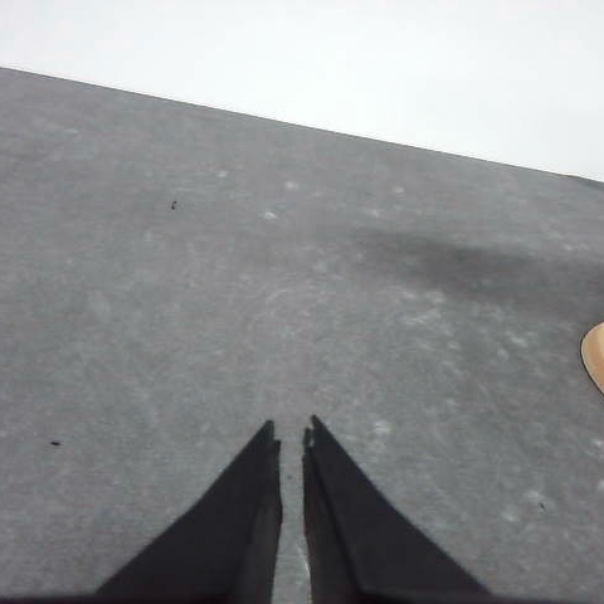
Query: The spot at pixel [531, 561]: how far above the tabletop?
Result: approx. 0.0 in
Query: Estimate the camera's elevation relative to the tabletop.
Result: approx. 8.0 in
